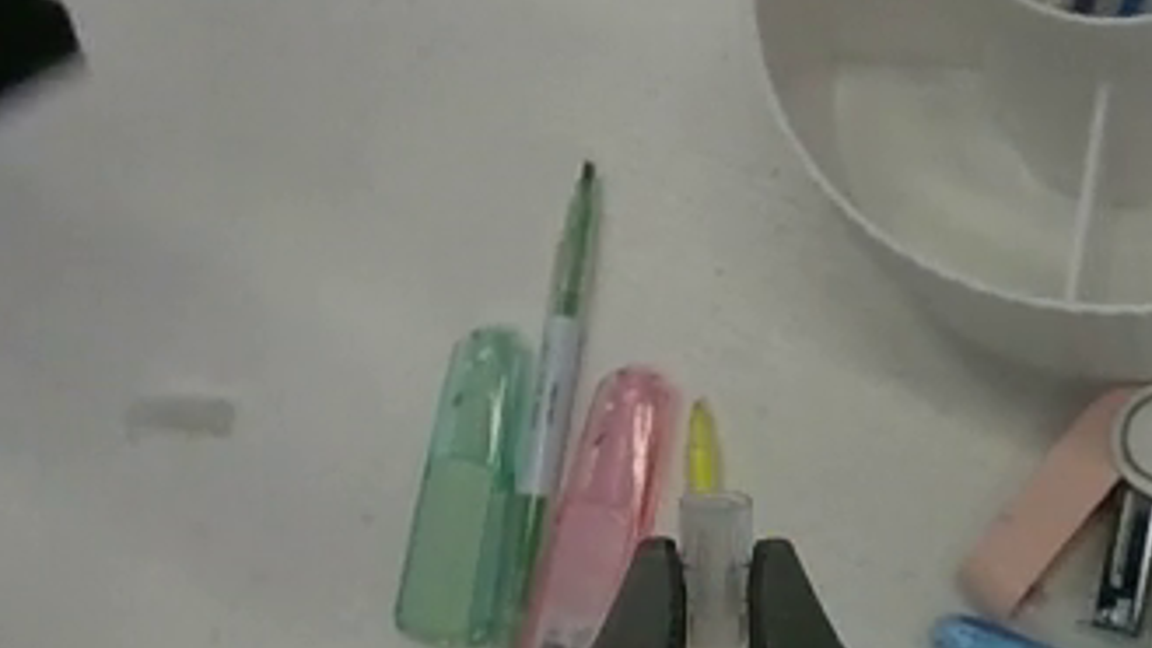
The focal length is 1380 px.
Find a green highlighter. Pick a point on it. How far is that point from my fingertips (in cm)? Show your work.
Where the fingertips would meet: pixel (725, 548), depth: about 14.9 cm
Green highlighter: pixel (449, 604), depth: about 36.2 cm
Forward = object depth - fingertip depth = 36.2 - 14.9 = 21.3 cm
Right of the fingertips: about -7.4 cm
Down from the fingertips: about 4.0 cm
Straight-line distance = sqrt(forward^2 + right^2 + down^2) = sqrt(21.3^2 + (-7.4)^2 + 4.0^2) = 22.9 cm
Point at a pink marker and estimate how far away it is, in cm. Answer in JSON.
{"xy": [607, 516], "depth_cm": 35.1}
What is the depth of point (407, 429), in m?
0.383
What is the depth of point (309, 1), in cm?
42.5
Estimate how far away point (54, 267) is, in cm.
43.1
